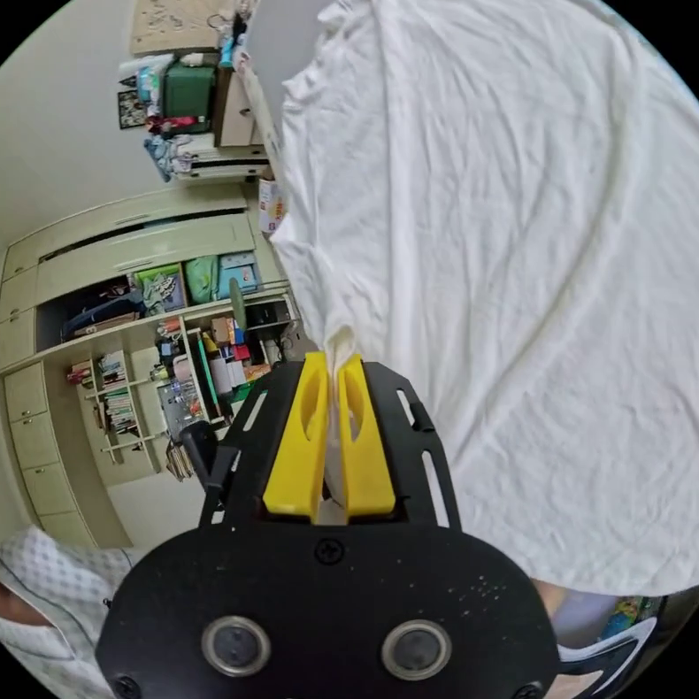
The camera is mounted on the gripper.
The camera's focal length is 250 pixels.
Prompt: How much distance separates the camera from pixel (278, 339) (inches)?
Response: In camera coordinates, pixel (278, 339) has a depth of 88.5 in.

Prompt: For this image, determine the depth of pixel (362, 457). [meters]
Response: The estimated depth of pixel (362, 457) from the camera is 0.071 m.

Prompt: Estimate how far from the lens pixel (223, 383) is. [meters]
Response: Seen from the camera, pixel (223, 383) lies at a depth of 1.829 m.

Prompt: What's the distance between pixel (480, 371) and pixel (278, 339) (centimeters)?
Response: A straight line from pixel (480, 371) to pixel (278, 339) would be 219.8 cm long.

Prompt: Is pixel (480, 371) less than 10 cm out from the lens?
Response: no

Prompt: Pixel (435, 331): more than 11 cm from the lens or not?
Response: yes

